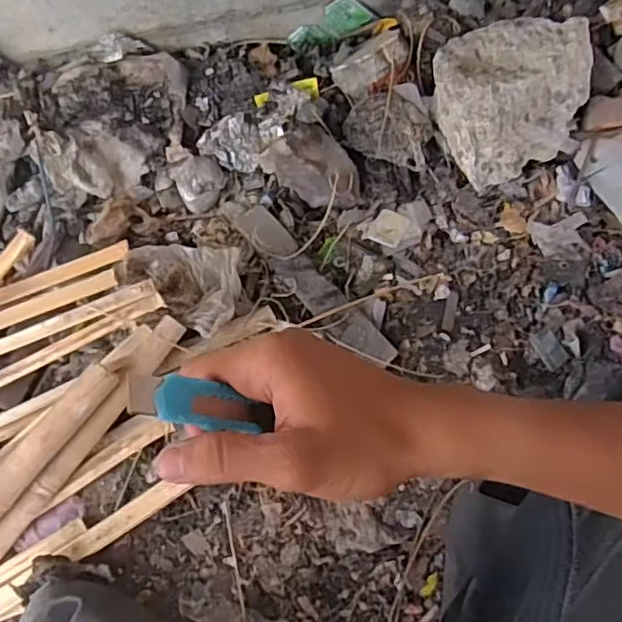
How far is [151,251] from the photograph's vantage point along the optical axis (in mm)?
839

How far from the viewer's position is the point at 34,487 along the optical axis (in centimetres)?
74.3

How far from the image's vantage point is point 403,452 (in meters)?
0.279

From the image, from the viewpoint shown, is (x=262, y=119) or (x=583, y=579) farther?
(x=262, y=119)

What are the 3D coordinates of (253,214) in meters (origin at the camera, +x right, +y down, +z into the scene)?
(-0.082, -0.138, 0.875)

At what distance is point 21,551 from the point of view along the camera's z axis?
0.745 meters

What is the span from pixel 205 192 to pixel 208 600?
1.759ft

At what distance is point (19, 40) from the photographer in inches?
33.75

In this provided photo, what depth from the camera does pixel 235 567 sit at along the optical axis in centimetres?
74.4

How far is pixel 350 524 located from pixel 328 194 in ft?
1.436

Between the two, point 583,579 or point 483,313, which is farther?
point 483,313

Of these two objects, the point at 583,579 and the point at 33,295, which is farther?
the point at 33,295

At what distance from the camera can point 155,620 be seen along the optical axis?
0.740 meters

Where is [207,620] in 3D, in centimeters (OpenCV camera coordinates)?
(-12.0, 36.1, 72.4)

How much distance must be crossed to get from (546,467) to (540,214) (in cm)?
65.6

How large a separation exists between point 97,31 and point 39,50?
0.092 meters

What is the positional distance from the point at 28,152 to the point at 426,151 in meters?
0.575

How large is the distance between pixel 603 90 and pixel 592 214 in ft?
0.627

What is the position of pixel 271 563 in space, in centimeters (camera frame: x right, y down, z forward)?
(-4.7, 30.4, 74.8)

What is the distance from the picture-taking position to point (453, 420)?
284 millimetres

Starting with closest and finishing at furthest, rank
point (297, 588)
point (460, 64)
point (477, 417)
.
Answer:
point (477, 417) → point (297, 588) → point (460, 64)

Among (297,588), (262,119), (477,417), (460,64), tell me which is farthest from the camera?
(262,119)

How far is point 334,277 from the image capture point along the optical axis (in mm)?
865
